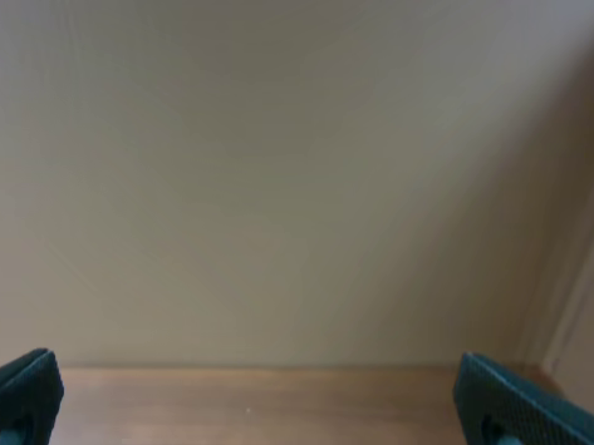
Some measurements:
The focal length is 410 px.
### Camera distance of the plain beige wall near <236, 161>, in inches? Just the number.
25.9

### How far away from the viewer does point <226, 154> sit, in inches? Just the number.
25.7

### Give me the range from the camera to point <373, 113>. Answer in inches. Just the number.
25.1

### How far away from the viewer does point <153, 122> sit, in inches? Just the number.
24.3

